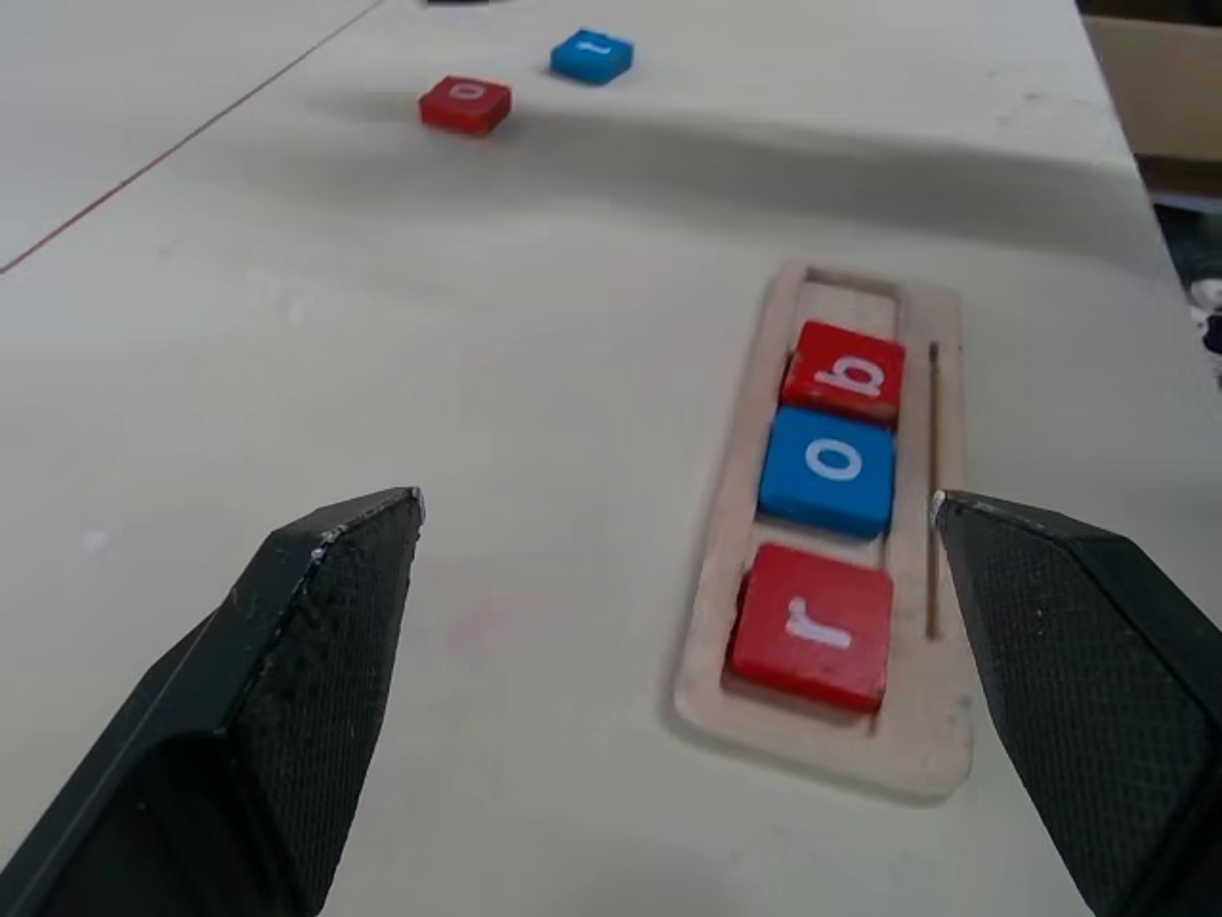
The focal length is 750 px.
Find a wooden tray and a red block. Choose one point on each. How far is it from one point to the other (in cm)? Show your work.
Wooden tray: at (909, 753), depth ≈ 15.0 cm
Red block: at (812, 635), depth ≈ 15.7 cm
Difference in the image plane ≈ 2.9 cm
Depth difference = 15.7 - 15.0 = 0.7 cm
Distance = sqrt(difference in the image plane^2 + depth difference^2) = sqrt(2.9^2 + 0.7^2) = 3.0 cm
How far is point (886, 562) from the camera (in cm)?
17.9
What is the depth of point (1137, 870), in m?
0.064
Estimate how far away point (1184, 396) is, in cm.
22.7
